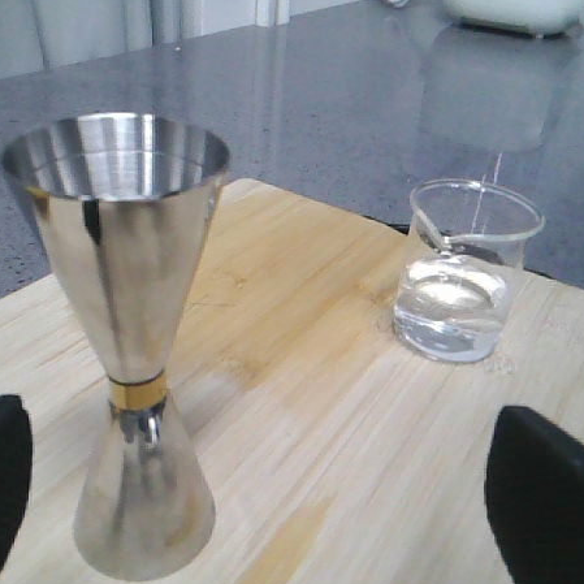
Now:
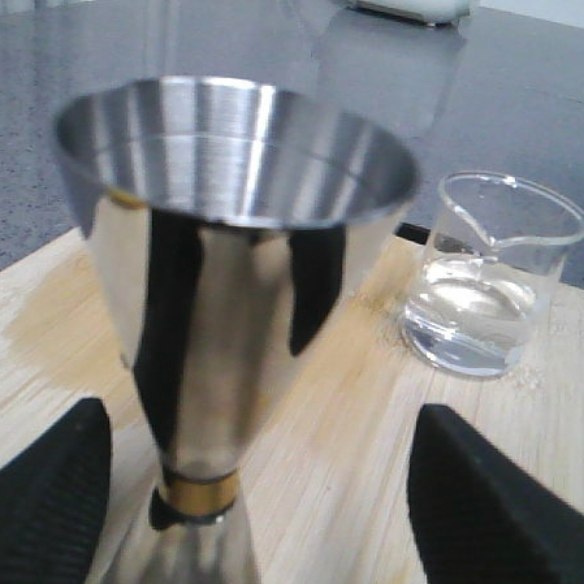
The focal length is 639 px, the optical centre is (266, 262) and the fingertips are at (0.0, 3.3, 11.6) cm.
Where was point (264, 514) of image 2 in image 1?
[229, 448]
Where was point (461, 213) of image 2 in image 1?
[421, 216]
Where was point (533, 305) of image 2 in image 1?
[504, 296]
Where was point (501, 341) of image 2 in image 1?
[469, 329]
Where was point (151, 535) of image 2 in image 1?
[103, 428]
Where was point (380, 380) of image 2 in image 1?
[361, 358]
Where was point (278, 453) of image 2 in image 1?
[255, 406]
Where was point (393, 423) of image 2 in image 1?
[360, 392]
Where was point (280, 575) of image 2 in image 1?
[230, 491]
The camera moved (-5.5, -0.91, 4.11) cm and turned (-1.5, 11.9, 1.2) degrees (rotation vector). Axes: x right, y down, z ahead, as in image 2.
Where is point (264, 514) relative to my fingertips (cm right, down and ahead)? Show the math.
Match in image 1: (229, 448)
Lens distortion: small
Without the rotation = (229, 448) rotated by (1.5, -11.9, -1.2) degrees = (97, 438)
Parallax in x = 97 - 264 = -167 px
Pixels from centre = 97 - 266 = -169 px
Depth = (focal length × move right - pixels from centre × move ahead) / parallax = (639 × (-5.5) - (-169) × 4.11) / (-167) = (-3514.5 - (-694.59)) / (-167) = -2819.91 / (-167) = 16.9 cm
Right of the camera = (x - centre x) × depth / focal length = (264 - 266) × 16.9 / 639 = -0.1 cm
Down from the camera = (y - centre y) × depth / focal length = (514 - 262) × 16.9 / 639 = 6.7 cm
Offset = (right, down, depth) - fingertips = (-0.1, 6.7, 16.9) - (0.0, 3.3, 11.6) = (-0.1, 3.4, 5.3) cm
Would the fingertips close on that exact spot? no
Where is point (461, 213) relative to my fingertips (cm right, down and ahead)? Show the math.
Match in image 1: (421, 216)
Lens distortion: small
Without the rotation = (421, 216) rotated by (1.5, -11.9, -1.2) degrees = (284, 199)
Parallax in x = 284 - 461 = -177 px
Pixels from centre = 284 - 266 = 18 px
Depth = (focal length × move right - pixels from centre × move ahead) / parallax = (639 × (-5.5) - 18 × 4.11) / (-177) = (-3514.5 - 73.98) / (-177) = -3588.48 / (-177) = 20.3 cm
Right of the camera = (x - centre x) × depth / focal length = (461 - 266) × 20.3 / 639 = 6.2 cm
Down from the camera = (y - centre y) × depth / focal length = (213 - 262) × 20.3 / 639 = -1.6 cm
Offset = (right, down, depth) - fingertips = (6.2, -1.6, 20.3) - (0.0, 3.3, 11.6) = (6.2, -4.9, 8.7) cm
Would the fingertips close on that exact spot? no
